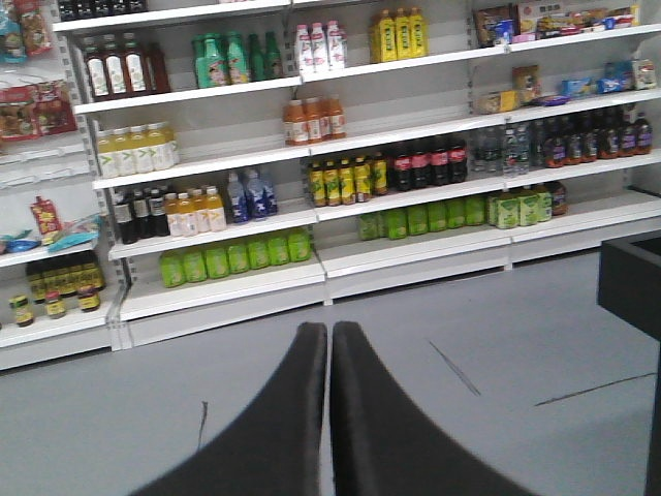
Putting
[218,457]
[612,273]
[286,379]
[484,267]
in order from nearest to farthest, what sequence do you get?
[218,457] < [286,379] < [612,273] < [484,267]

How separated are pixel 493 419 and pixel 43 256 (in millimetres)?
1753

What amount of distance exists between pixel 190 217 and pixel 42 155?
73.8 centimetres

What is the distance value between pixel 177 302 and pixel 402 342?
0.97 meters

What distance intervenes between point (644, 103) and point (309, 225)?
1873 millimetres

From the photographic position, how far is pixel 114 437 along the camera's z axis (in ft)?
5.35

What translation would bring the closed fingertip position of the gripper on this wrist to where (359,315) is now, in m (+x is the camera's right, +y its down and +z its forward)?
(0.134, 0.322, 2.067)

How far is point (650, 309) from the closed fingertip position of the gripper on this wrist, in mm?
683

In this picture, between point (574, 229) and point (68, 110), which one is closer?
point (68, 110)

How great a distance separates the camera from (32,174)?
90.04 inches

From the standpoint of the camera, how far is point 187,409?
171.8 cm

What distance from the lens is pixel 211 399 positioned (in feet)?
5.77

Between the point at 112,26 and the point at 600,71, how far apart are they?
2.35 metres

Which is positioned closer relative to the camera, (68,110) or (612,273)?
(612,273)

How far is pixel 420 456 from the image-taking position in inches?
2.65

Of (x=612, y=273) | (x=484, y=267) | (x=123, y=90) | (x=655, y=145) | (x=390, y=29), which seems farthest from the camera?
(x=655, y=145)

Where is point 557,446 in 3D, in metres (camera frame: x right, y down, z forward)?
(0.597, 0.557, 1.346)

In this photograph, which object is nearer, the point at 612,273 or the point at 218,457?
the point at 218,457

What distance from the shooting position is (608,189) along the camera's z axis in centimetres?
287.2

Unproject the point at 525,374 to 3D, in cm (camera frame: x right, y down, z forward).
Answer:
(63.5, 45.5, 166.0)

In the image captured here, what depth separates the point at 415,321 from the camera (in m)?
2.08

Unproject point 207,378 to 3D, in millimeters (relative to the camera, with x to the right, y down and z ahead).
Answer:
(-445, 532, 1881)

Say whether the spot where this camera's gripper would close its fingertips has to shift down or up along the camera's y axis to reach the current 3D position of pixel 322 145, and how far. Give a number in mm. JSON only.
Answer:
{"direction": "up", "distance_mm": 420}

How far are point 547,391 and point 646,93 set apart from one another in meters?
1.64

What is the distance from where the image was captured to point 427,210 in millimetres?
2529

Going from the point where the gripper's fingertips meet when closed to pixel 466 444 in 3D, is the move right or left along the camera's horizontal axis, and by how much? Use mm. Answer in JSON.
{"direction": "right", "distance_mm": 374}

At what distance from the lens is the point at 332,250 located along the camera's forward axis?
2542 millimetres
